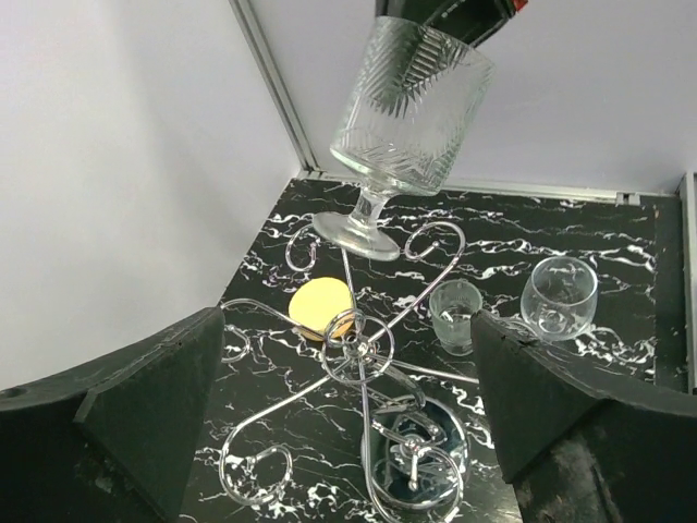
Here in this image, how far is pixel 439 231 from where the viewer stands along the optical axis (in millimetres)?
774

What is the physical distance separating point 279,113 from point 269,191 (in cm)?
16.4

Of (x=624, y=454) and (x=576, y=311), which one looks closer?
(x=624, y=454)

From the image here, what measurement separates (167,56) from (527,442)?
71.1cm

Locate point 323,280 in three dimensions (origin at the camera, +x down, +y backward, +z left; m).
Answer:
(0.026, -0.728, 0.045)

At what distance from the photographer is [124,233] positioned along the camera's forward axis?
612 mm

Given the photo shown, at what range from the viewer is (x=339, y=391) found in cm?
64.7

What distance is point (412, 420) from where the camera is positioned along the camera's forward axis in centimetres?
58.1

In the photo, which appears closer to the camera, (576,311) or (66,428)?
(66,428)

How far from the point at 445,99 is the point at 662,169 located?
0.717 meters

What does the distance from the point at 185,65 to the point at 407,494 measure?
702 millimetres

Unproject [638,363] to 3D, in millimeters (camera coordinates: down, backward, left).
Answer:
(131, -560, -385)

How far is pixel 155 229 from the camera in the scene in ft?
2.165

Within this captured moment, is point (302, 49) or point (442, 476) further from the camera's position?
point (302, 49)

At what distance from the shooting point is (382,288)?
73.6 centimetres

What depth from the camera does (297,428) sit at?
62.9 cm

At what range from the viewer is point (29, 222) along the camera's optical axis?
49.6 cm
